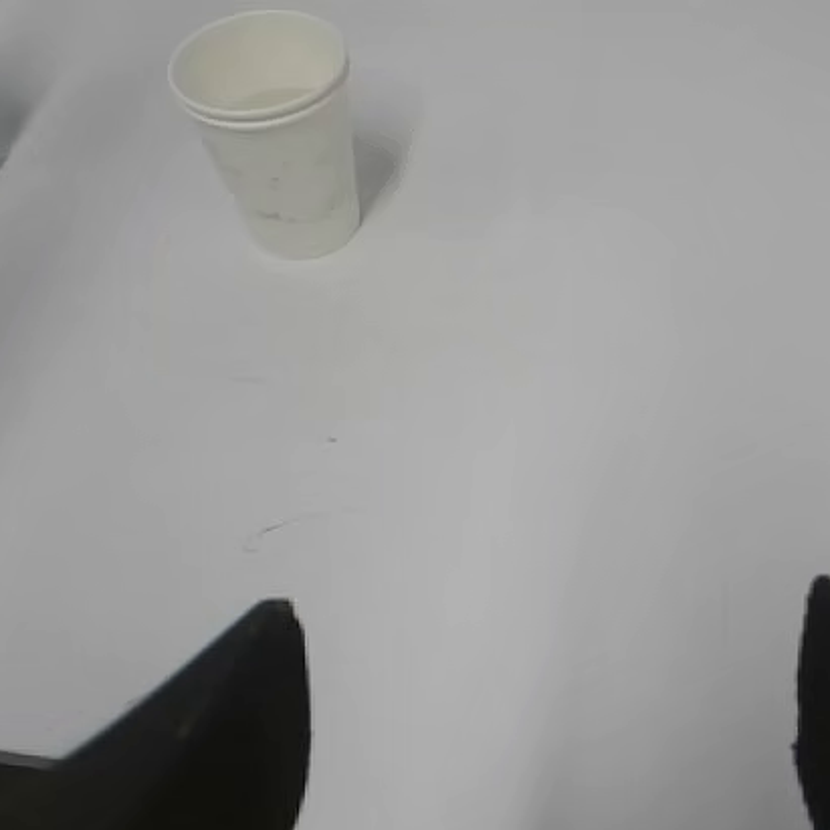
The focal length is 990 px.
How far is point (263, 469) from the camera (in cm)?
39.0
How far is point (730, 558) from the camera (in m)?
0.37
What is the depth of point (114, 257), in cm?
45.3
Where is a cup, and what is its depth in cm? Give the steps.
Location: (279, 138)
Endpoints: (214, 169), (348, 94)
Apparent size = √((348 − 214)² + (169 − 94)²) = 154 px
Physical size ≈ 6.3 cm
Distance = focal length × physical size / apparent size = 990 × 6.3 / 154 = 40.5 cm
